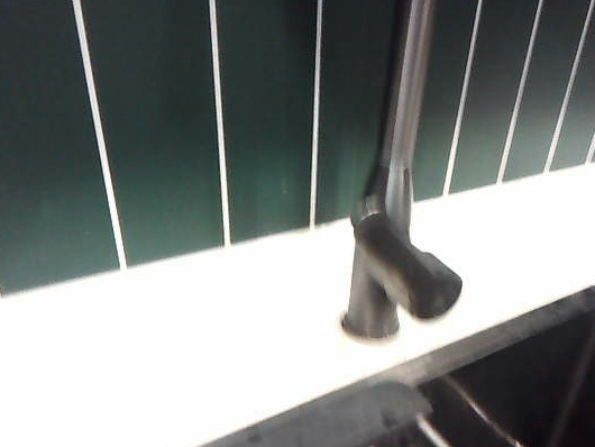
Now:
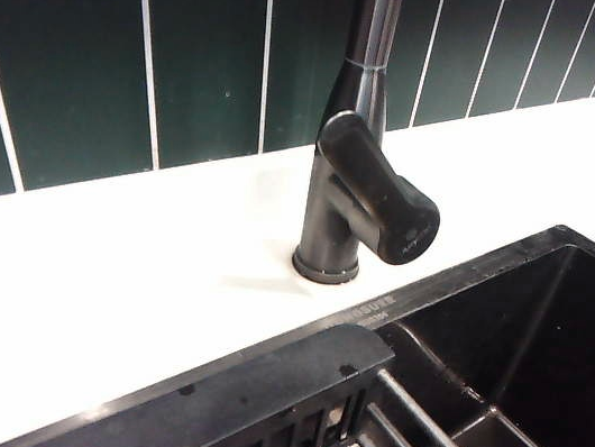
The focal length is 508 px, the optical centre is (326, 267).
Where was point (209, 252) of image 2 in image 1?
[270, 319]
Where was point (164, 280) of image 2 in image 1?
[233, 344]
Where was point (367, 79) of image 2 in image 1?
[394, 177]
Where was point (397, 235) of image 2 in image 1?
[426, 301]
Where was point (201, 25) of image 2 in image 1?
[262, 138]
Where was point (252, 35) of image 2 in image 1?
[302, 141]
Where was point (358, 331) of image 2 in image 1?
[400, 388]
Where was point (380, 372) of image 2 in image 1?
[420, 425]
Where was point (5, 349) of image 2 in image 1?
[108, 406]
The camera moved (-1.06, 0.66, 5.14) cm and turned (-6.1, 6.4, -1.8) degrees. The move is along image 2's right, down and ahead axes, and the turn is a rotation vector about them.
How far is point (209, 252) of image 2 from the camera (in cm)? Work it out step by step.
In image 1: (270, 319)
Lens distortion: small
Without the rotation = (270, 319) rotated by (6.1, -6.4, 1.8) degrees = (211, 262)
Parallax in y = 262 − 252 = 10 px
Pixels from centre = 262 − 267 = -5 px
Depth = (focal length × move down − pixels from centre × move ahead) ÷ parallax = (508 × 0.66 − (-5) × 5.14) ÷ 10 = (335.28 − (-25.7)) ÷ 10 = 360.98 ÷ 10 = 36.1 cm
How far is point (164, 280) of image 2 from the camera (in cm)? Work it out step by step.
In image 1: (233, 344)
Lens distortion: small
Without the rotation = (233, 344) rotated by (6.1, -6.4, 1.8) degrees = (173, 287)
Parallax in x = 173 − 164 = 9 px, too small to triangulate
Depth ≈ 33.1 cm
